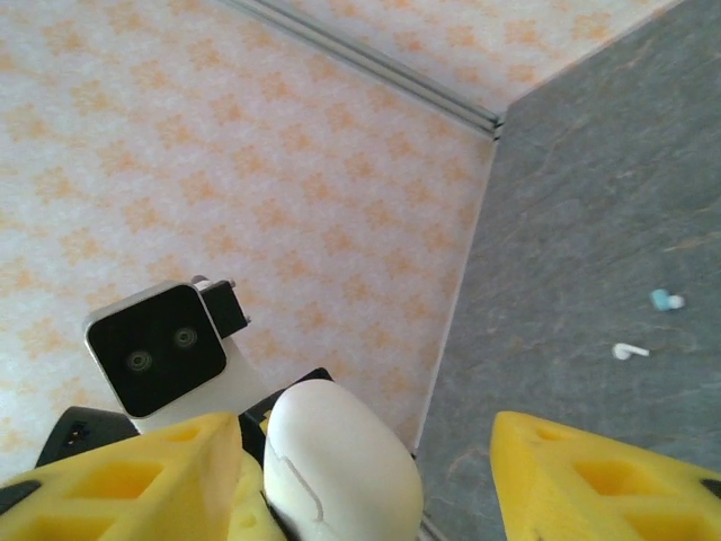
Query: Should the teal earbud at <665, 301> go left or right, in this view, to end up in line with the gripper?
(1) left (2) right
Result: 1
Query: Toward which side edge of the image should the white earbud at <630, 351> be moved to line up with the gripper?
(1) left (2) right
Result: 1
